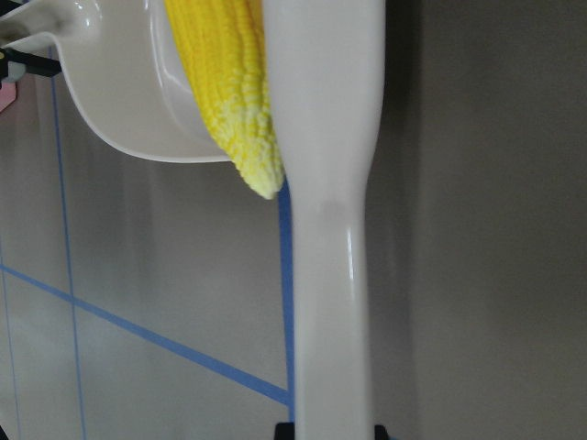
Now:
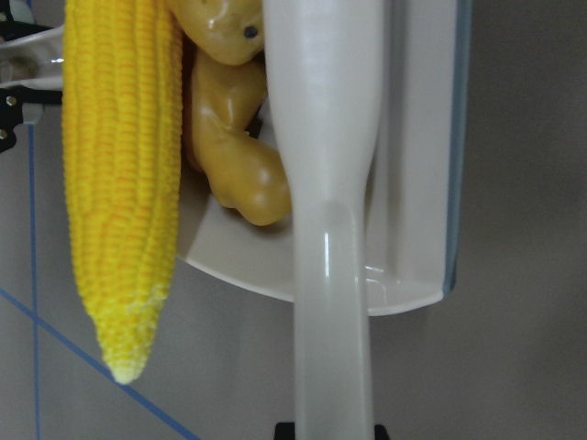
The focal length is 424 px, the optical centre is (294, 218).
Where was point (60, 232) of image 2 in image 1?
[80, 196]
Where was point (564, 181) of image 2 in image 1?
out of view
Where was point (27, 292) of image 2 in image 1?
[65, 277]
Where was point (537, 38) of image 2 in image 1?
out of view
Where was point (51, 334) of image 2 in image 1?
[83, 308]
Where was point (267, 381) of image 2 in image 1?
[245, 240]
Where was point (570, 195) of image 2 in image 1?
out of view
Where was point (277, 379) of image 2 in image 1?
[253, 232]
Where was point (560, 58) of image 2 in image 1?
out of view
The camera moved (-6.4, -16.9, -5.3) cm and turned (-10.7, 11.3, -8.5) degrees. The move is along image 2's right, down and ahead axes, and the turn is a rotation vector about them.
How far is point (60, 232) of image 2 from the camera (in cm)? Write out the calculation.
Match in image 1: (80, 196)
Lens distortion: small
Without the rotation = (80, 196) rotated by (10.7, -11.3, 8.5) degrees = (-36, 62)
Parallax in y = 62 - 232 = -170 px
Pixels from centre = 62 - 218 = -156 px
Depth = (focal length * move down - pixels from centre * move ahead) / parallax = (424 * (-16.9) - (-156) * (-5.3)) / (-170) = (-7165.6 - 826.8) / (-170) = -7992.4 / (-170) = 47.0 cm
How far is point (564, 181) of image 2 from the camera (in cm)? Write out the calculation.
Match in image 1: out of view, so can't triangulate
Estimated depth: about 19.4 cm
